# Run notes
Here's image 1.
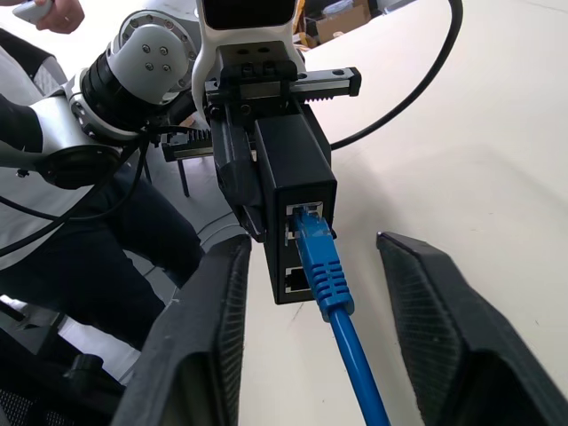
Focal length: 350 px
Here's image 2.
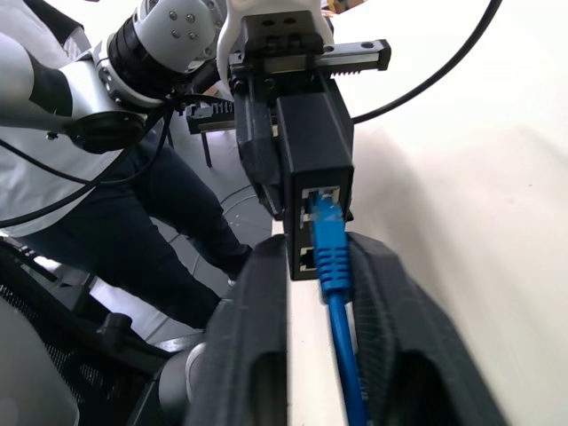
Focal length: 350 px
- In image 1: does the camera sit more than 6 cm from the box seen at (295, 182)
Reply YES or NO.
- YES
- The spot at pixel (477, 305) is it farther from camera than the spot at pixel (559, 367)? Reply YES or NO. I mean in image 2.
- YES
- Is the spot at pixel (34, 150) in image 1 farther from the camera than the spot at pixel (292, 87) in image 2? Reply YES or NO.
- YES
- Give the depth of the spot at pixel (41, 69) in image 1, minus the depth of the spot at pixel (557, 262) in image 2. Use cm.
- 46.0 cm
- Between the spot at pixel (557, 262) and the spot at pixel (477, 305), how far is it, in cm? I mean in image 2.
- 5.0 cm
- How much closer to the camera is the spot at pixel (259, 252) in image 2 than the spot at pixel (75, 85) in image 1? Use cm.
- 18.1 cm
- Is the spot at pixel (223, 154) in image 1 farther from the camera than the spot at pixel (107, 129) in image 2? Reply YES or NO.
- NO
